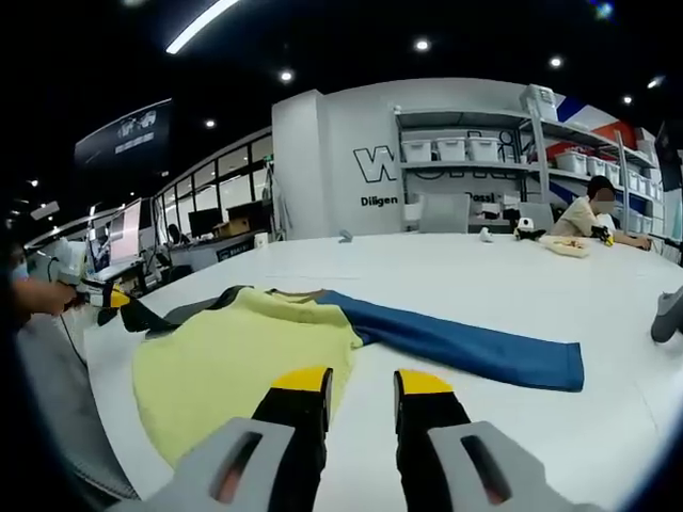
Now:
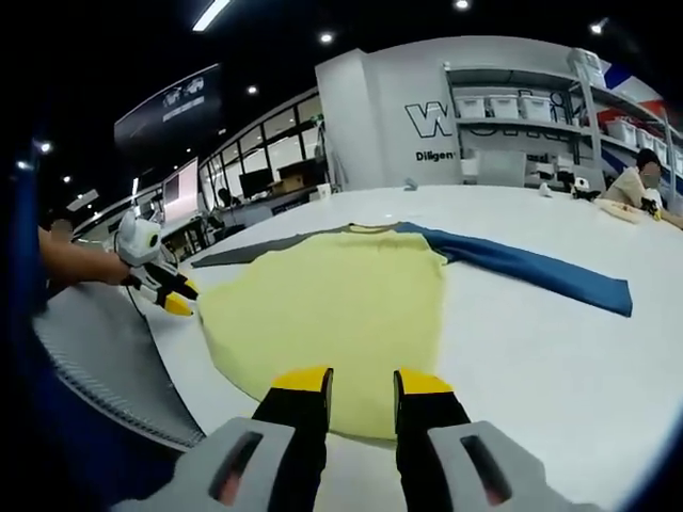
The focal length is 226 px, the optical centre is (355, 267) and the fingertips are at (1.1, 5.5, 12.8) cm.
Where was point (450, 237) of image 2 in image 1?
[372, 311]
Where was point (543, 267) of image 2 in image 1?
[475, 347]
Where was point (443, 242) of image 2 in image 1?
[360, 320]
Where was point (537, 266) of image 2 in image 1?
[467, 347]
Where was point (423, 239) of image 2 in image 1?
[341, 314]
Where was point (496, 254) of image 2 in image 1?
[419, 335]
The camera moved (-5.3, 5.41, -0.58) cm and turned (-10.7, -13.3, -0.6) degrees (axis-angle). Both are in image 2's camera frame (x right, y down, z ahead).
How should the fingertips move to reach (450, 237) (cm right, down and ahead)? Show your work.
Match in image 1: (372, 311)
Lens distortion: too large to triangulate
Depth by eye ≈ 33.2 cm
Right of the camera ≈ 15.1 cm
Down from the camera ≈ -4.8 cm
From the fingertips = (right, down, depth) - fingertips = (15.1, -4.8, 33.2) - (1.1, 5.5, 12.8) = (14.0, -10.3, 20.4) cm
Between the fingers? no
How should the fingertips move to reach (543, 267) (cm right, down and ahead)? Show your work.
Match in image 1: (475, 347)
Lens distortion: too large to triangulate
Depth by eye ≈ 22.2 cm
Right of the camera ≈ 25.0 cm
Down from the camera ≈ -0.1 cm
From the fingertips = (right, down, depth) - fingertips = (25.0, -0.1, 22.2) - (1.1, 5.5, 12.8) = (23.9, -5.6, 9.4) cm
Between the fingers? no
